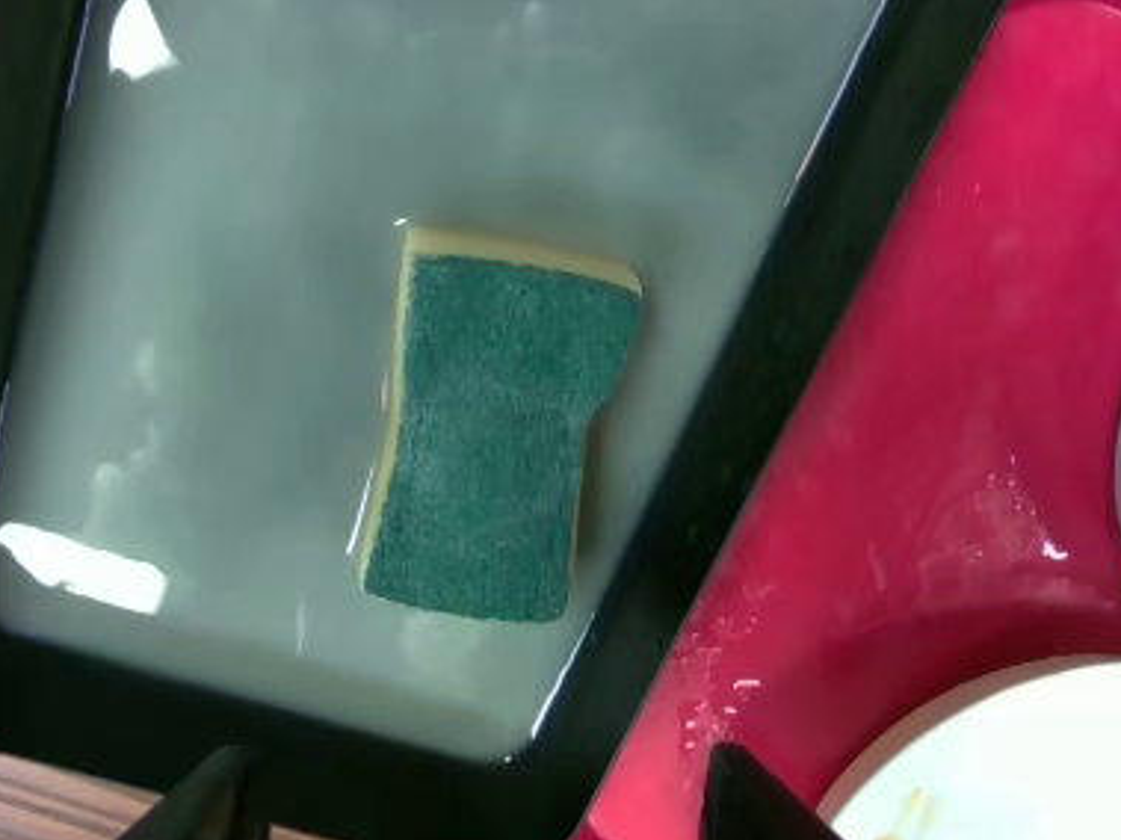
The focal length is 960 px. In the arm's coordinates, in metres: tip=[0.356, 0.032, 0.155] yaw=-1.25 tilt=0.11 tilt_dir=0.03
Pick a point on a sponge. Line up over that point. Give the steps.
Sponge: at (516, 332)
Spot straight below the gripper: (465, 399)
Gap right in the picture ≈ 0.011 m
Gap up in the picture ≈ 0.015 m
Picture right, in the arm's axes = (cos(yaw), sin(yaw)) = (cos(-1.25), sin(-1.25)) = (0.315, -0.949)
Picture up, in the arm's axes = (-sin(yaw), cos(yaw)) = (0.949, 0.315)
Move = gap right × picture right + gap up × picture up = 0.011 × (0.315, -0.949) + 0.015 × (0.949, 0.315) = (0.018, -0.006) m
Goal = tip + move = (0.356, 0.032) + (0.018, -0.006) = (0.374, 0.026) m
Distance to move = √(0.018² + (-0.006)²) = 0.019 m
Lined up already (within 0.02 m)? 0.019 < 0.02, so yes
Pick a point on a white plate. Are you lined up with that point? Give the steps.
White plate: at (1098, 811)
Spot straight below the gripper: (465, 399)
Gap right in the picture ≈ 0.203 m
Gap up in the picture ≈ -0.144 m
Picture right, in the arm's axes = (cos(yaw), sin(yaw)) = (cos(-1.25), sin(-1.25)) = (0.315, -0.949)
Picture up, in the arm's axes = (-sin(yaw), cos(yaw)) = (0.949, 0.315)
Move = gap right × picture right + gap up × picture up = 0.203 × (0.315, -0.949) + (-0.144) × (0.949, 0.315) = (-0.073, -0.238) m
Goal = tip + move = (0.356, 0.032) + (-0.073, -0.238) = (0.283, -0.206) m
Distance to move = √((-0.073)² + (-0.238)²) = 0.249 m
Lined up (within 0.02 m)? 0.249 ≥ 0.02, so no
